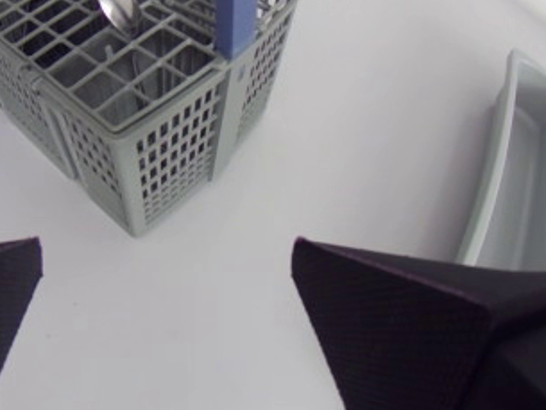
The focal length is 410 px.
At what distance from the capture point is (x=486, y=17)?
0.471 meters

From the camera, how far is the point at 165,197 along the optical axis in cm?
23.3

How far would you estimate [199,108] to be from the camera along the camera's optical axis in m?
0.181

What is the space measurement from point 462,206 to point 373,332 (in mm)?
277

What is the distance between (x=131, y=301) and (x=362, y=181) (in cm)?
18.3

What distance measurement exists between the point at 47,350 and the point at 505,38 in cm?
60.2

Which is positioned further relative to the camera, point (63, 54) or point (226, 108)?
point (226, 108)

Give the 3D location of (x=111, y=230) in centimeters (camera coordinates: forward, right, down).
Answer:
(24.6, -10.2, 1.8)

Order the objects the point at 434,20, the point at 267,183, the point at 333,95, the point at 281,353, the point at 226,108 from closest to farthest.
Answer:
the point at 226,108
the point at 281,353
the point at 267,183
the point at 333,95
the point at 434,20

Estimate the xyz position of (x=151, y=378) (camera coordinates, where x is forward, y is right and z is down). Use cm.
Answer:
(21.4, -6.4, 10.3)

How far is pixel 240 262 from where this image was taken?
0.257m

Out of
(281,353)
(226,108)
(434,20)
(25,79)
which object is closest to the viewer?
(25,79)

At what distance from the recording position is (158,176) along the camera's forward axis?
0.199m

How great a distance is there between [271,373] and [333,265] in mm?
167

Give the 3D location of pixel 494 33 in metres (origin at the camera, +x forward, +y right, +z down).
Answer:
(0.456, 0.314, -0.208)

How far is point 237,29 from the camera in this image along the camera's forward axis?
158mm

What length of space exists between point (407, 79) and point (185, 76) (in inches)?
10.82

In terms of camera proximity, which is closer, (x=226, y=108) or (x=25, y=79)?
(x=25, y=79)

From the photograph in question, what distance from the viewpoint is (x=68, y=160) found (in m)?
0.220

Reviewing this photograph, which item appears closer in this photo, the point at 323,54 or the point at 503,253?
the point at 503,253

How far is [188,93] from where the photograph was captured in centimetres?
16.0

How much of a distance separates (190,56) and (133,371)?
0.175 meters

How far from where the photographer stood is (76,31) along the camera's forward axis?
0.160 m
